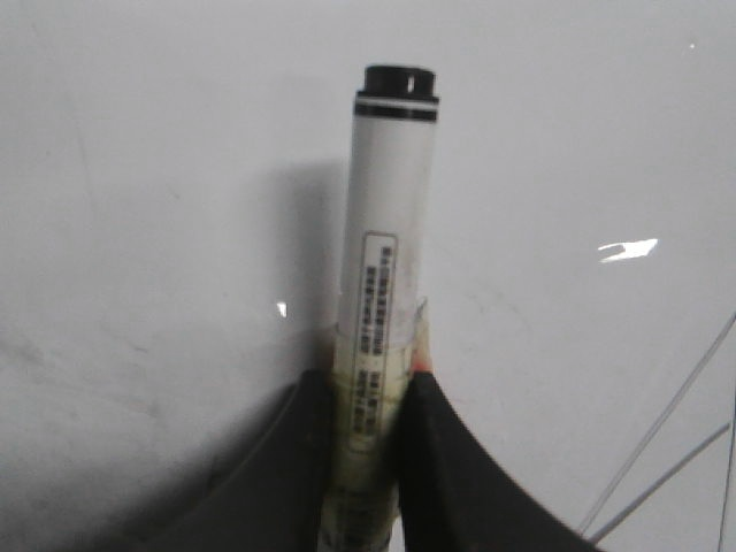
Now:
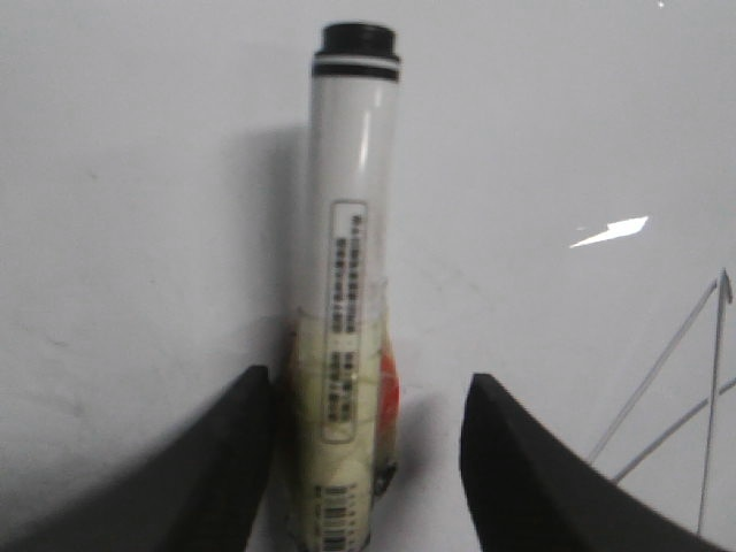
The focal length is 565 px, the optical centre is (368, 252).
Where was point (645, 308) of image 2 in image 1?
[672, 334]
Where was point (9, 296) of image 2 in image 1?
[100, 304]
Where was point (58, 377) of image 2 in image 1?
[138, 380]
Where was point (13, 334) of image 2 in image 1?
[101, 339]
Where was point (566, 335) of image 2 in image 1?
[597, 356]
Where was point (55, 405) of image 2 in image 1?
[134, 405]
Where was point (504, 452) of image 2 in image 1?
on the gripper
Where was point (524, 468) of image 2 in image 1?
on the gripper
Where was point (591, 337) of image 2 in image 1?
[621, 359]
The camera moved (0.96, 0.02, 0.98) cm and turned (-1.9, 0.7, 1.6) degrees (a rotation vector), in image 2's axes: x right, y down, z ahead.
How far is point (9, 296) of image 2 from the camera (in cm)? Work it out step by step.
In image 1: (100, 304)
Lens distortion: small
Without the rotation = (100, 304) rotated by (1.9, -0.7, -1.6) degrees = (94, 293)
Shift in x = 94 − 9 = 85 px
Pixels from centre = 94 − 368 = -274 px
Depth = (focal length × move right − pixels from centre × move ahead) / shift = (565 × 0.96 − (-274) × 0.98) / 85 = (542.4 − (-268.52)) / 85 = 810.92 / 85 = 9.5 cm
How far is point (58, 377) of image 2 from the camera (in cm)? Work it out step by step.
In image 1: (138, 380)
Lens distortion: small
Without the rotation = (138, 380) rotated by (1.9, -0.7, -1.6) degrees = (135, 367)
Shift in x = 135 − 58 = 77 px
Pixels from centre = 135 − 368 = -233 px
Depth = (focal length × move right − pixels from centre × move ahead) / shift = (565 × 0.96 − (-233) × 0.98) / 77 = (542.4 − (-228.34)) / 77 = 770.74 / 77 = 10.0 cm
